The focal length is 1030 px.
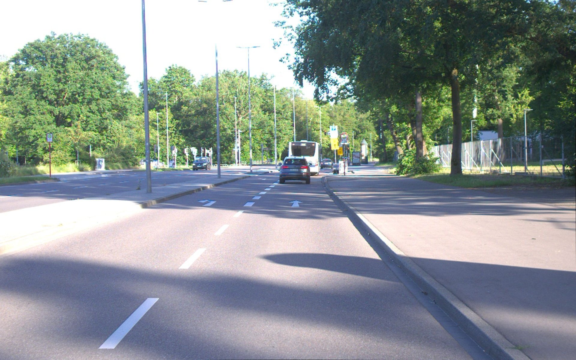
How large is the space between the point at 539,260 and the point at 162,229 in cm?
989

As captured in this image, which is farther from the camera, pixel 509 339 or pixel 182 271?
pixel 182 271

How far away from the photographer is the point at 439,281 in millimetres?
11933

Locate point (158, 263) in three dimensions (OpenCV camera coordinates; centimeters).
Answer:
(-185, 126, 1487)

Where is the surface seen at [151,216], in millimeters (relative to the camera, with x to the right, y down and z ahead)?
(-3462, 1011, 26334)

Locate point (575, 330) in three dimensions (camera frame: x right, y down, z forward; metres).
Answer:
(2.37, 1.25, 8.41)

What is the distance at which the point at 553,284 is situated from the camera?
1119 cm

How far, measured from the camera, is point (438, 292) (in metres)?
11.5

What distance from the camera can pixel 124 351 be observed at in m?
8.18

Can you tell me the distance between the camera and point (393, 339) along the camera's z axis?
8896 mm

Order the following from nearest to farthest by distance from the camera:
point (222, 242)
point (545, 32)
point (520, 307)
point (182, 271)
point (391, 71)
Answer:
point (520, 307)
point (182, 271)
point (222, 242)
point (545, 32)
point (391, 71)

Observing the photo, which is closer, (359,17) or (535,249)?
(535,249)

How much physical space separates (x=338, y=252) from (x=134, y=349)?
8.70 m

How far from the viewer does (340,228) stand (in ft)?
72.4

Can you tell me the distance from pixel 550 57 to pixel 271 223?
60.4 feet

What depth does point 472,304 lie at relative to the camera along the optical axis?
33.1ft

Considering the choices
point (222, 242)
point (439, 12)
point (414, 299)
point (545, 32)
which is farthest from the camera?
point (439, 12)

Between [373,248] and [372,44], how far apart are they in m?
30.0

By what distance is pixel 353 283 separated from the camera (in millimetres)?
12670

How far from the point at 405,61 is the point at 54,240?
103 ft

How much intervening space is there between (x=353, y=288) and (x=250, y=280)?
1397 millimetres

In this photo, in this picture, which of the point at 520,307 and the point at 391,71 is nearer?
the point at 520,307

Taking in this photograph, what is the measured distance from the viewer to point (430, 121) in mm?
62110
